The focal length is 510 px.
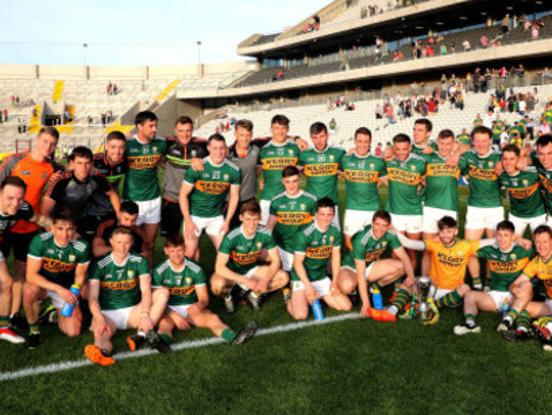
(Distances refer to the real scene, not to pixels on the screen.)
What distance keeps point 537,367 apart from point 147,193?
5.51 meters

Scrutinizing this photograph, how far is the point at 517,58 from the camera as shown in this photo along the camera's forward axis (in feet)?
100

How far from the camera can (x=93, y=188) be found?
22.2 feet

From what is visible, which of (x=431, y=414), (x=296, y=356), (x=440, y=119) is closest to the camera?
(x=431, y=414)

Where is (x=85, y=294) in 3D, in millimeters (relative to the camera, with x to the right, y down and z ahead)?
(-2119, 963, 5970)

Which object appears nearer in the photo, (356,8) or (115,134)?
(115,134)

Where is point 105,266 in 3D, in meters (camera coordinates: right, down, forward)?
(-1.85, 0.65, 5.80)

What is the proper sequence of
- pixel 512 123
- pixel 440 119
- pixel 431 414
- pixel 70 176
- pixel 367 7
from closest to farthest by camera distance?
pixel 431 414 → pixel 70 176 → pixel 512 123 → pixel 440 119 → pixel 367 7

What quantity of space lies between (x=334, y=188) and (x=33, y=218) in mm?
4004

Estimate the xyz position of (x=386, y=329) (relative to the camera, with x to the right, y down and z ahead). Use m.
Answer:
(1.26, 1.37, 5.70)

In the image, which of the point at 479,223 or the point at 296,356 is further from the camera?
the point at 479,223

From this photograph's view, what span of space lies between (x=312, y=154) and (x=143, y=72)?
63617 millimetres

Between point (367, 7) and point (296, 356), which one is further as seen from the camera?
point (367, 7)

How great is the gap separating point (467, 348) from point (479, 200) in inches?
115

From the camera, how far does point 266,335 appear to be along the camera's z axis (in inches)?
225

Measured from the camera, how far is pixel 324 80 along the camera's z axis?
4369cm

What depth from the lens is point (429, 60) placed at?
3466 centimetres

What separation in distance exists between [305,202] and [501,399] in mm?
3652

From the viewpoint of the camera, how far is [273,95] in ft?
172

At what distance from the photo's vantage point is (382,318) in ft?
19.6

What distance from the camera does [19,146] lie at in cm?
5015

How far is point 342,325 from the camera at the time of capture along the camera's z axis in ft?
19.4

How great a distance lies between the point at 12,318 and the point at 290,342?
324cm
